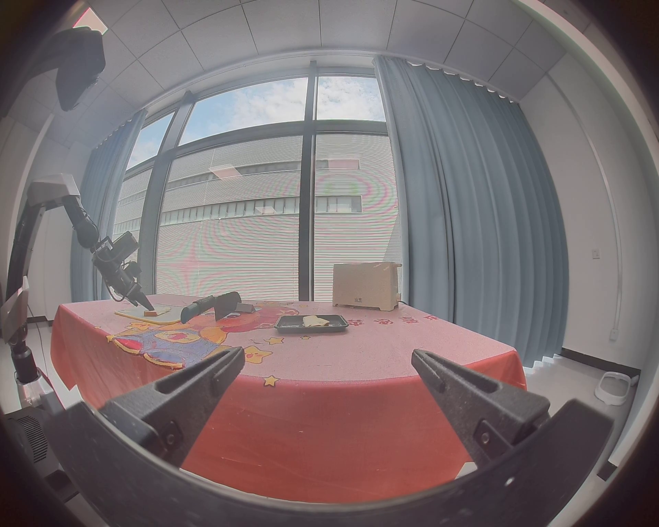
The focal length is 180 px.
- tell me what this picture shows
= a wide fisheye view from a robot gripper facing a table with a red and pink cartoon cloth, with a toaster, a dark tray and another robot arm in front of a big window.
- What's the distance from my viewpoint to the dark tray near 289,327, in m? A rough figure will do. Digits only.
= 0.35
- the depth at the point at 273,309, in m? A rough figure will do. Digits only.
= 0.58
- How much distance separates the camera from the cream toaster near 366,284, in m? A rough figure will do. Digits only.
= 0.59
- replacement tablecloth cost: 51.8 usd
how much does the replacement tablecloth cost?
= it costs 51.8 usd.
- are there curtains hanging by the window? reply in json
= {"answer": "yes"}
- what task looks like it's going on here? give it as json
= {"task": "a robot arm handling items on a table, possibly preparing food"}
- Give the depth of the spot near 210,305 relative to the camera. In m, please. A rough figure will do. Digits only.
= 0.36
